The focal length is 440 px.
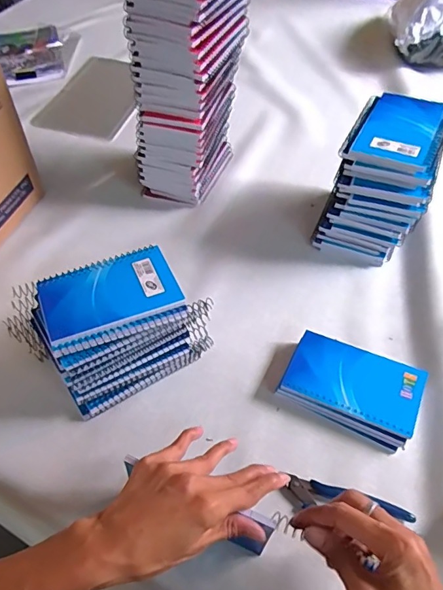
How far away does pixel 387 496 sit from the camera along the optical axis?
1.386ft

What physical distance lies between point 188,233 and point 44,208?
23.5cm

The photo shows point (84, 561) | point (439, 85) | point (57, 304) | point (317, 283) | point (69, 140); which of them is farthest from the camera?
point (439, 85)

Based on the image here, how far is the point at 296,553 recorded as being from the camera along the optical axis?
37.6 cm

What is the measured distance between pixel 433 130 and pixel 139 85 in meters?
0.347

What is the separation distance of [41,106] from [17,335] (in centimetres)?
60.8

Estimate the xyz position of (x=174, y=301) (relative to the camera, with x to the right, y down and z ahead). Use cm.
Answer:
(-4.5, 0.7, 41.6)

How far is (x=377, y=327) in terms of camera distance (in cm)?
55.2

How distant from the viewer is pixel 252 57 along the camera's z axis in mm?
976

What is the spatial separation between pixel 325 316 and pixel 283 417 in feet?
0.501

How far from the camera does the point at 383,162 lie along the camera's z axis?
0.530 metres

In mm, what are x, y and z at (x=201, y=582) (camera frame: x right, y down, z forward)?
(-17, 252, 363)

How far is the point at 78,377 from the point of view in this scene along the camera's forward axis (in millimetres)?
405

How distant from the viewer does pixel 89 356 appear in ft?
1.296

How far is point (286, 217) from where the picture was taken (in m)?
0.671

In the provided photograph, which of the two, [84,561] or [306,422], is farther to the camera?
[306,422]

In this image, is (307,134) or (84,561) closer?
(84,561)

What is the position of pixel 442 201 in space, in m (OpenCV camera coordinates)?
(0.297, -0.124, 0.666)

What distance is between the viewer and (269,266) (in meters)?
0.613

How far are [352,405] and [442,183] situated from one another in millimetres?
397

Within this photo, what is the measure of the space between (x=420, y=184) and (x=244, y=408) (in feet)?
1.012

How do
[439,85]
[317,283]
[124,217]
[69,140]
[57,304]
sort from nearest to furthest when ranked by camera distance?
[57,304] < [317,283] < [124,217] < [69,140] < [439,85]

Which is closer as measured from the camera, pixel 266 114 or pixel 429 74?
pixel 266 114
